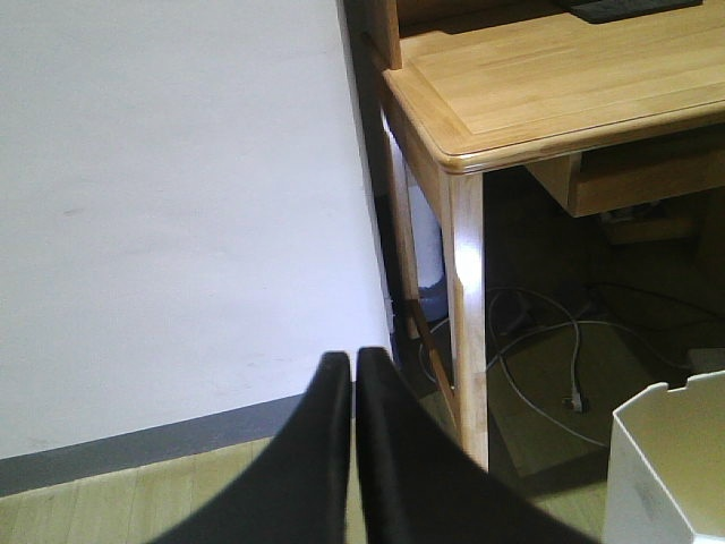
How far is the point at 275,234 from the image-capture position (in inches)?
37.04

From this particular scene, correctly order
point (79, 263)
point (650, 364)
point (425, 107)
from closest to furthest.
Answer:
point (425, 107)
point (79, 263)
point (650, 364)

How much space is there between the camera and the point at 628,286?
1.455m

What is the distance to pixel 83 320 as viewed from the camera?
971mm

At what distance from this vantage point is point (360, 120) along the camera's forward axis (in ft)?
2.824

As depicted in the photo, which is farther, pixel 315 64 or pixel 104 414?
pixel 104 414

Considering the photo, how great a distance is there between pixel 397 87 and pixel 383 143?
0.293 metres

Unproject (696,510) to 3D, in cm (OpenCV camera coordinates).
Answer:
(45.5, 34.2, 74.3)

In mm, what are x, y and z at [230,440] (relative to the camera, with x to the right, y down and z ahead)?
(-248, 399, 1184)

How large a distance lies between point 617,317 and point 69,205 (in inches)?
47.77

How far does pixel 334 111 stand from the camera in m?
0.839

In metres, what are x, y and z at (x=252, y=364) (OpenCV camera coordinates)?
(-0.188, 0.222, 1.093)

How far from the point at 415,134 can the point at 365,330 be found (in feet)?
1.666

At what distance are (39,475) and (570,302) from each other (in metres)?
1.261

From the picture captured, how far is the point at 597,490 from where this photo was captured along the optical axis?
3.419ft

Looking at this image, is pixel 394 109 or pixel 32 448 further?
pixel 32 448

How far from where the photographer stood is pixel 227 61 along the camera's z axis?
775 mm

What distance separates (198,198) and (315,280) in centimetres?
25.4

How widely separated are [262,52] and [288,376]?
0.633 metres

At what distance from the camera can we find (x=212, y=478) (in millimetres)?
1130

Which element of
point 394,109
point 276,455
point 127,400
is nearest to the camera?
point 276,455

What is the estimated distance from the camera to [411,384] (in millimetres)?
1289

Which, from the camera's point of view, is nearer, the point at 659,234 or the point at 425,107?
the point at 425,107
